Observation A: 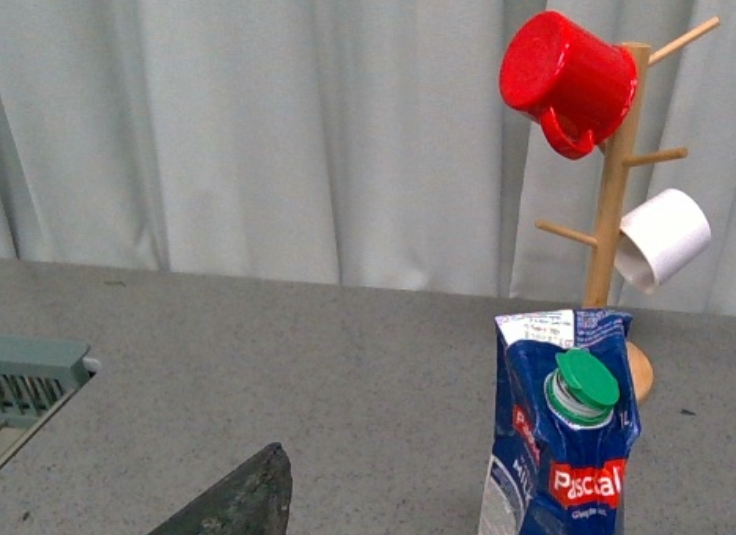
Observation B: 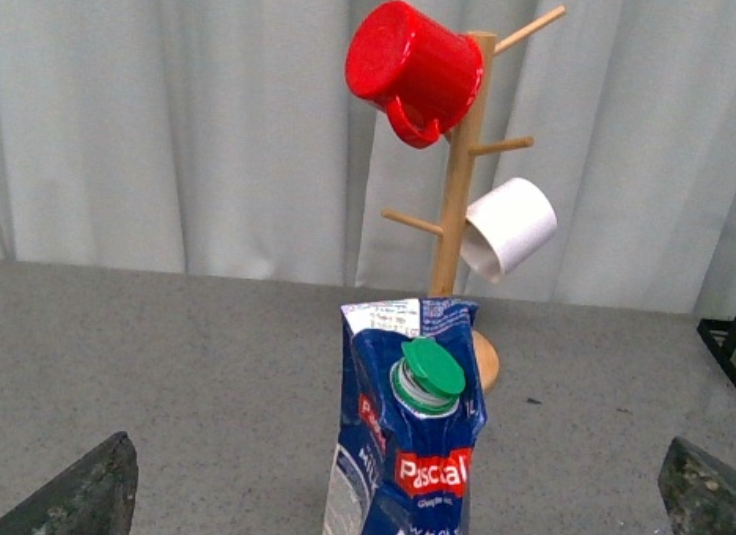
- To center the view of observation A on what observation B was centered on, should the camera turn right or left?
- right
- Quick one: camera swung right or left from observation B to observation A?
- left
